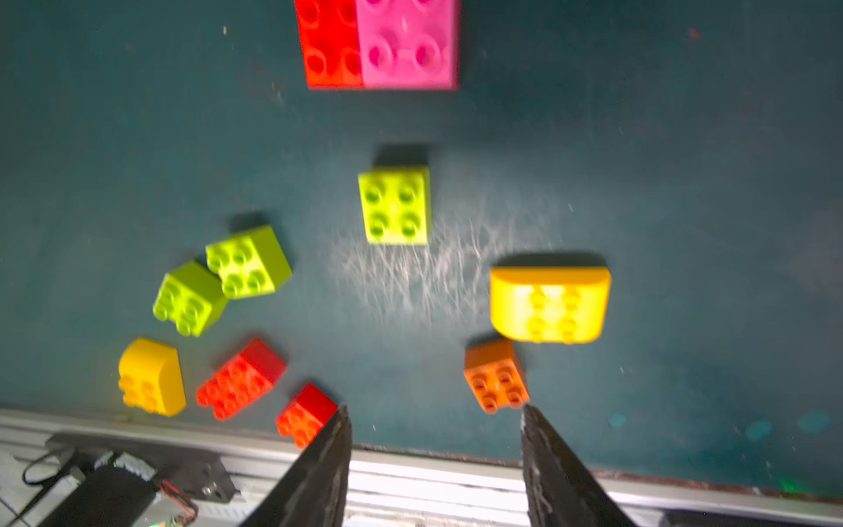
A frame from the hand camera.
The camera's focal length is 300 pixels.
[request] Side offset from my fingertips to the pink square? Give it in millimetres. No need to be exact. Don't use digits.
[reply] Left seven millimetres.
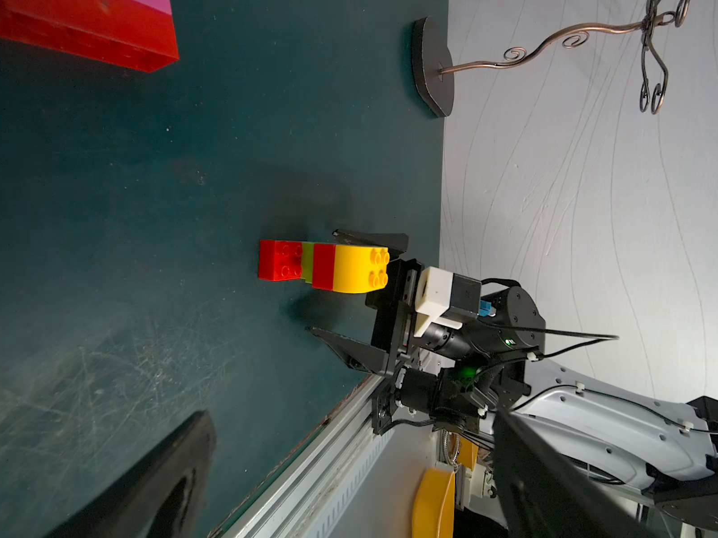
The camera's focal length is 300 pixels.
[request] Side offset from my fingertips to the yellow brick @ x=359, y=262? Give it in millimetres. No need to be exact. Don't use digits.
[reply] Right two millimetres.
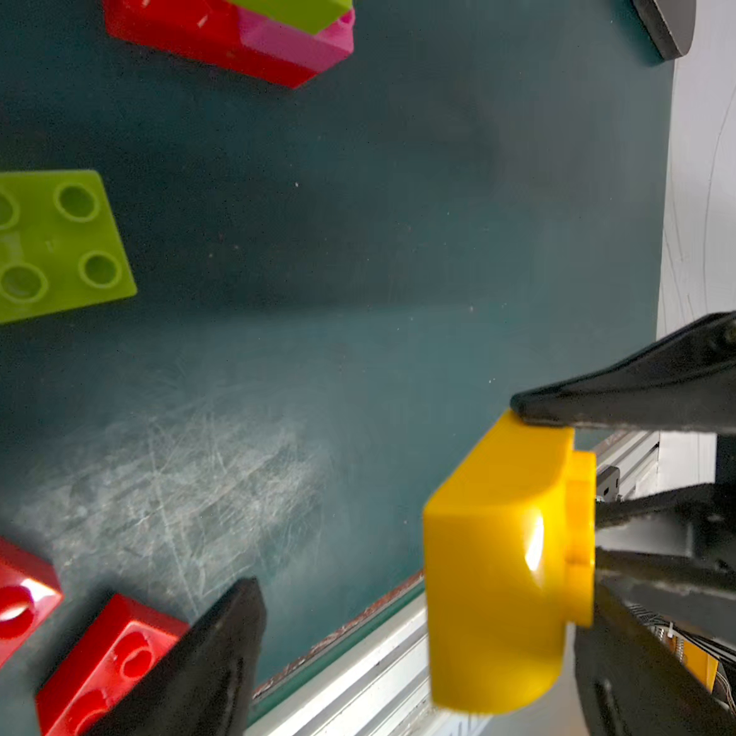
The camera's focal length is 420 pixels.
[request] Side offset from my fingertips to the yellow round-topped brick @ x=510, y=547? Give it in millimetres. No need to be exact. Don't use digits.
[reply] Right fifteen millimetres.
